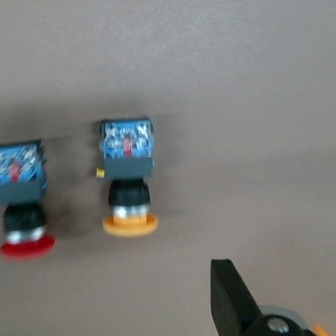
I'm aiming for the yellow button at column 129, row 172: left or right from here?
I'd say right.
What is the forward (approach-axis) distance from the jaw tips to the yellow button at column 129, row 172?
It's 11.6 cm.
